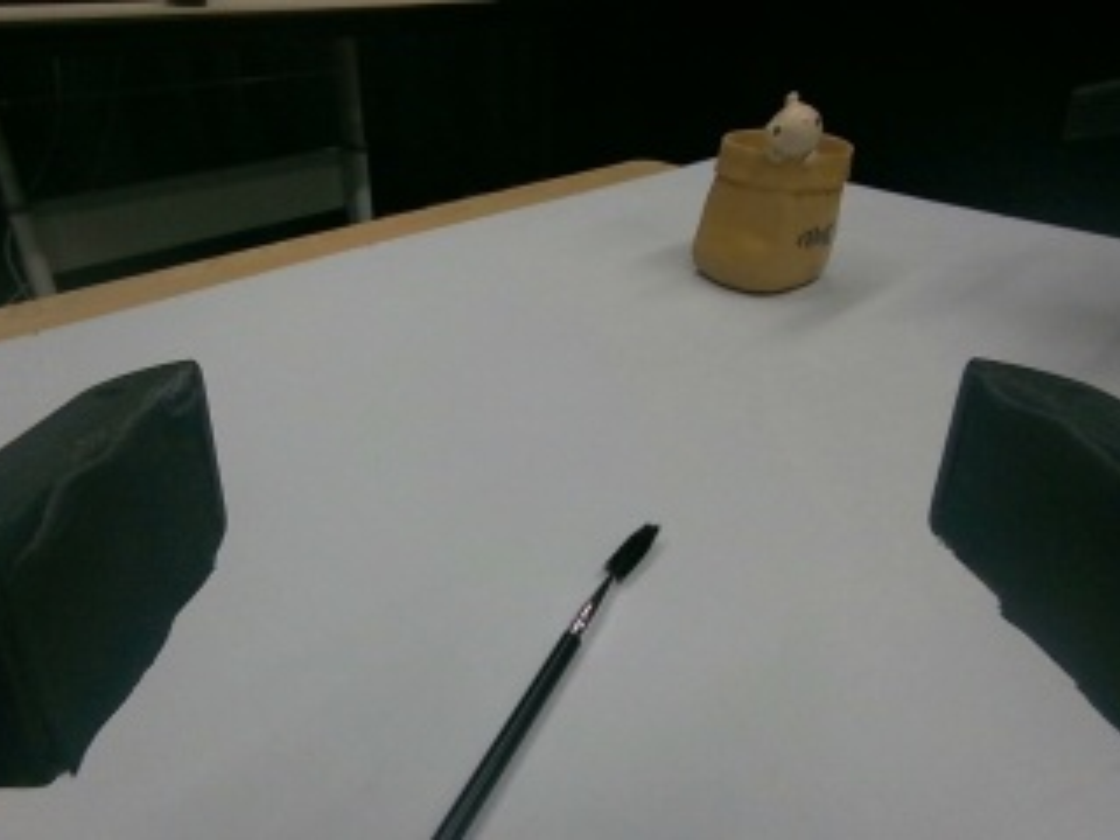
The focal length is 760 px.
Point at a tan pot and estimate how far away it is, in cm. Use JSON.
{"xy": [768, 218], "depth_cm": 42.1}
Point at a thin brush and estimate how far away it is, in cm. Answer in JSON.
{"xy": [631, 551], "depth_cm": 24.5}
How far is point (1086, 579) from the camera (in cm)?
7.4
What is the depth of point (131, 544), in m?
0.065
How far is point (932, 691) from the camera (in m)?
0.207
